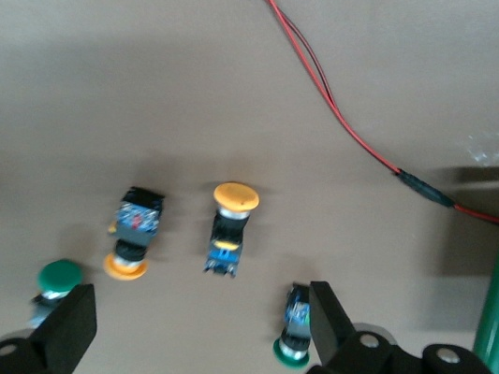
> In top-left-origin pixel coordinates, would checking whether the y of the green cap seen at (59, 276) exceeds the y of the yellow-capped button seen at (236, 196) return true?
yes
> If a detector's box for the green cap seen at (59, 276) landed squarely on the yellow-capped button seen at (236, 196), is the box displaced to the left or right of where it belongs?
right
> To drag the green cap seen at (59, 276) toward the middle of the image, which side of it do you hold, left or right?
right
